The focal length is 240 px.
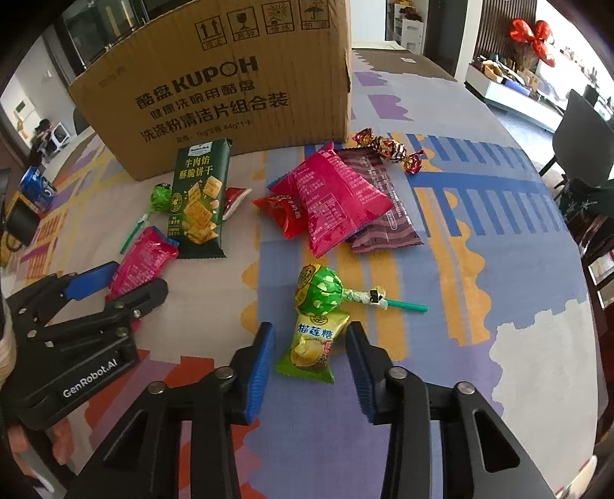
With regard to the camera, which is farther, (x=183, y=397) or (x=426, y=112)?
(x=426, y=112)

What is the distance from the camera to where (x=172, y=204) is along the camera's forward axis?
0.477 feet

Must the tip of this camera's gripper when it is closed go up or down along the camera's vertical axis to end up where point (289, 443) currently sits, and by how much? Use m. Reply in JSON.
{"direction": "down", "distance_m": 0.062}

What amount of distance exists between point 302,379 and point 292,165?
15.4cm

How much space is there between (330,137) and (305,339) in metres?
0.160

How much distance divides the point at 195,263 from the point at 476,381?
19.9 cm

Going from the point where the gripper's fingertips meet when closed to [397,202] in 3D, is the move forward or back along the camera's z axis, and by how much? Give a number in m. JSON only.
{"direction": "forward", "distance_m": 0.019}

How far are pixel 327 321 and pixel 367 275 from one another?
1.51 inches

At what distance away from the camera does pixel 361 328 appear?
0.354 feet

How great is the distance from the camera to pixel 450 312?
0.123 meters

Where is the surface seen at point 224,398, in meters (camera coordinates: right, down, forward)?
(-0.028, 0.044, 0.066)

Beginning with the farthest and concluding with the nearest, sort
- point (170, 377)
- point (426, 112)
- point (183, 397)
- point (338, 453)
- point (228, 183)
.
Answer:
1. point (426, 112)
2. point (228, 183)
3. point (170, 377)
4. point (338, 453)
5. point (183, 397)

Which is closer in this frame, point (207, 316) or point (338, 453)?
point (338, 453)

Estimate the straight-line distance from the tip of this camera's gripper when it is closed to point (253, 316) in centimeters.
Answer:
3.5

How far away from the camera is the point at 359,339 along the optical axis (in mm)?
98

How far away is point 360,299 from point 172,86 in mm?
193

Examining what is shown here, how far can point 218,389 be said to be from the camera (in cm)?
6.7

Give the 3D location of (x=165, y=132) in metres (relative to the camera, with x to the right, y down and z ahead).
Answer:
(-0.124, -0.112, 0.150)

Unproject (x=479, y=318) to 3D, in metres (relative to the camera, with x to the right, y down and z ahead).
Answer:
(0.106, 0.034, 0.118)

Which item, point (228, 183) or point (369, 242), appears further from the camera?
point (228, 183)

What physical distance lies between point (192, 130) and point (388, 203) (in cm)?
16.4

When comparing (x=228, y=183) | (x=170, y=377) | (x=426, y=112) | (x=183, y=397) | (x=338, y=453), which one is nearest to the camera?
(x=183, y=397)

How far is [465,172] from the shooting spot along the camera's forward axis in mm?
165

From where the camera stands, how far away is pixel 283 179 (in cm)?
14.9

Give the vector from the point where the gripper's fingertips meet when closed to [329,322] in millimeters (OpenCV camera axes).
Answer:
(9, -7, -11)

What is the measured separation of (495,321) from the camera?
0.379 ft

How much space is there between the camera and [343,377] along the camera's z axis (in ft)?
0.380
